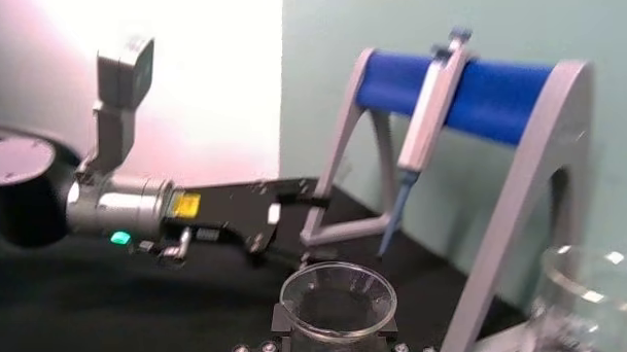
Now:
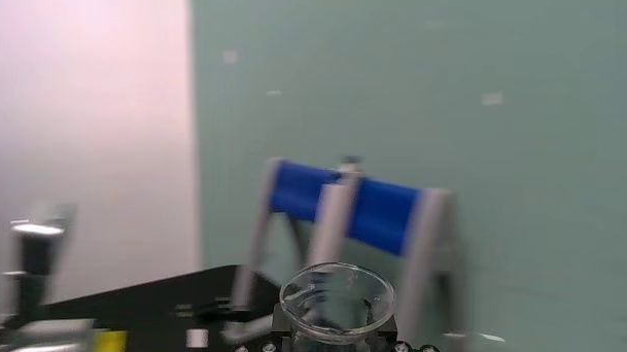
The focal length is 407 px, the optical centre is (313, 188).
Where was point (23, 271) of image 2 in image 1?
[100, 101]
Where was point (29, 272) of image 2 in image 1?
[107, 103]
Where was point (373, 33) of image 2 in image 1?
out of view
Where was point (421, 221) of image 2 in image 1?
[544, 100]
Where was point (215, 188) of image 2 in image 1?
[298, 102]
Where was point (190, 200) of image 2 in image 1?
[273, 115]
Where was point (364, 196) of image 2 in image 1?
[470, 79]
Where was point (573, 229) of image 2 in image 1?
out of view
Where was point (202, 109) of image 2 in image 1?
[290, 17]
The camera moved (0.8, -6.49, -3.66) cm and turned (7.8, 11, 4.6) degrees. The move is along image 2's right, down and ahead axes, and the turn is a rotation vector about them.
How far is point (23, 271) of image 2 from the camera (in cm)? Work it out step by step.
Same point in image 1: (100, 101)
Lens distortion: small
With the camera's turn undone = (100, 101) rotated by (-7.8, -11, -4.6) degrees = (-12, 173)
Disparity in y = 173 - 271 = -98 px
Pixels from centre = 173 - 188 = -15 px
Depth = (focal length * move down - pixels from centre * move ahead) / disparity = (407 * (-6.49) - (-15) * (-3.66)) / (-98) = (-2641.43 - 54.9) / (-98) = -2696.33 / (-98) = 27.5 cm
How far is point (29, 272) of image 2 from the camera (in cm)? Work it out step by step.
Same point in image 1: (107, 103)
Lens distortion: small
With the camera's turn undone = (107, 103) rotated by (-7.8, -11, -4.6) degrees = (-3, 174)
Disparity in y = 174 - 272 = -98 px
Pixels from centre = 174 - 188 = -14 px
Depth = (focal length * move down - pixels from centre * move ahead) / disparity = (407 * (-6.49) - (-14) * (-3.66)) / (-98) = (-2641.43 - 51.24) / (-98) = -2692.67 / (-98) = 27.5 cm
